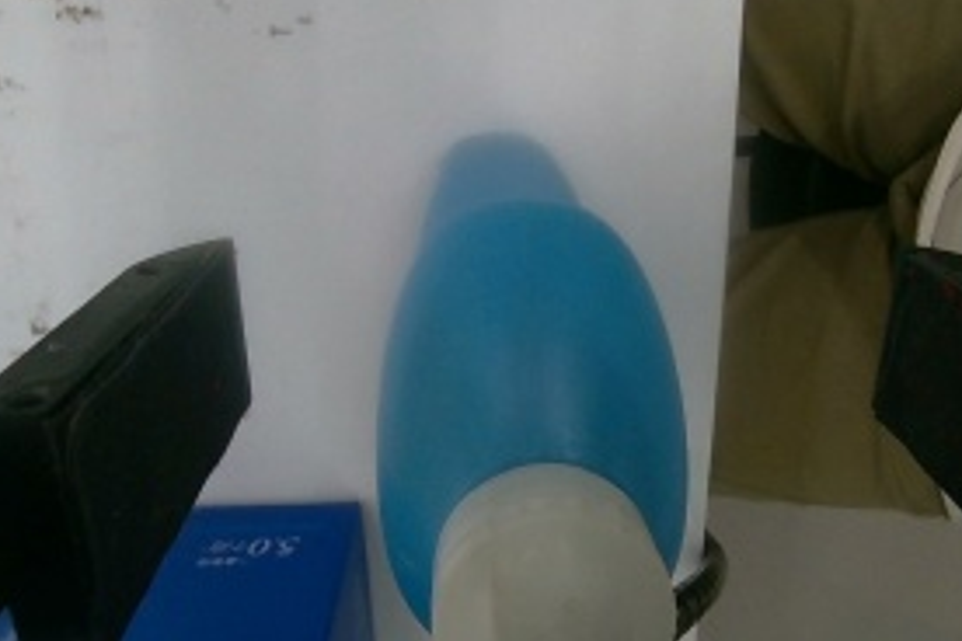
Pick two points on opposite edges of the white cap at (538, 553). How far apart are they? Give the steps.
Actual span ≈ 2.9 cm
Edge pixels: (440, 553), (657, 553)
Span in pixels = 657 − 440 = 217 px
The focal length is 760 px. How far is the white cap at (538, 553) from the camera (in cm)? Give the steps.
Depth = focal length × actual span / span in pixels = 760 × 2.9 / 217 = 10.2 cm
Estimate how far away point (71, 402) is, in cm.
6.5
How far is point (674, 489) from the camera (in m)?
0.12
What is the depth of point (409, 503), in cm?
12.0
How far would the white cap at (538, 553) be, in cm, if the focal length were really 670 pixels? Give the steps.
Depth = focal length × actual span / span in pixels = 670 × 2.9 / 217 = 9.0 cm
